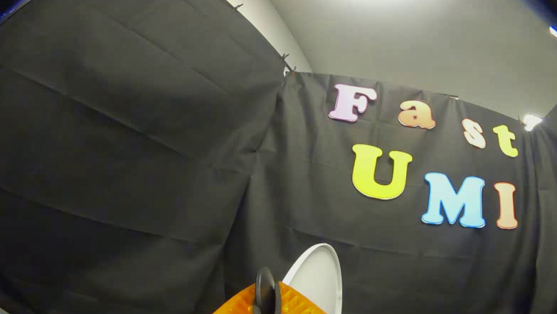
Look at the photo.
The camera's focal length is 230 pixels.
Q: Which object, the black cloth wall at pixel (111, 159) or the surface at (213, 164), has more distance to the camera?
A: the surface at (213, 164)
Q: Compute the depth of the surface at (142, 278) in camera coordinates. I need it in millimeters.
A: Approximately 514 mm.
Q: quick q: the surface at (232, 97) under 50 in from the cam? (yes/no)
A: Yes
